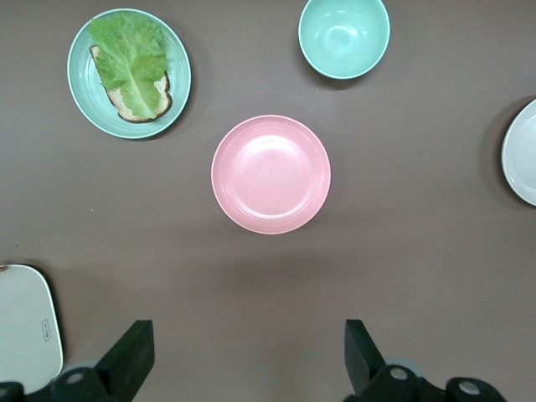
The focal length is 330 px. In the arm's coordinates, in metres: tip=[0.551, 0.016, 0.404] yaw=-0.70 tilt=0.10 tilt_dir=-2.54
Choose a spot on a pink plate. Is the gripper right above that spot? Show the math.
Pink plate: at (270, 163)
Going straight down, the gripper lands at: (270, 197)
Error right in the image ≈ 0.001 m
Error up in the image ≈ 0.056 m
Image right, in the arm's axes = (cos(yaw), sin(yaw)) = (cos(-0.70), sin(-0.70)) = (0.765, -0.644)
Image up, in the arm's axes = (-sin(yaw), cos(yaw)) = (0.644, 0.765)
Move = error right · image right + error up · image up = 0.001 · (0.765, -0.644) + 0.056 · (0.644, 0.765) = (0.037, 0.042) m
New position = tip + move = (0.551, 0.016) + (0.037, 0.042) = (0.588, 0.058) m
Length of the move = √(0.037² + 0.042²) = 0.056 m
Lined up (within 0.02 m)? 0.056 ≥ 0.02, so no
